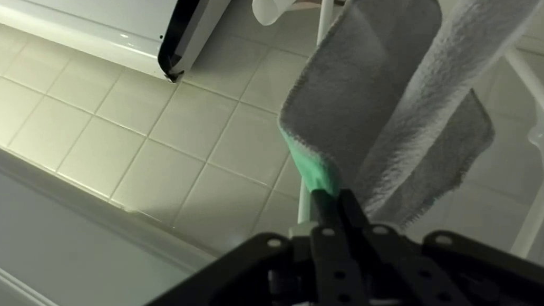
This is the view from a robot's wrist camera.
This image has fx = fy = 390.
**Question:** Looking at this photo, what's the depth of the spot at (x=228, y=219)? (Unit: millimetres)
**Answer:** 539 millimetres

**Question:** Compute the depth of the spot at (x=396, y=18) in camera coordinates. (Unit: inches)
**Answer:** 7.4 inches

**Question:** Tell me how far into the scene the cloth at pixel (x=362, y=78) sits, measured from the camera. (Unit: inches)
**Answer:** 7.4 inches

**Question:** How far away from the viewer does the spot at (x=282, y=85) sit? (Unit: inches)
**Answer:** 24.0 inches

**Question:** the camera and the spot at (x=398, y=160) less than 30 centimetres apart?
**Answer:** yes

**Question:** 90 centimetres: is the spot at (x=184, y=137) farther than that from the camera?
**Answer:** no

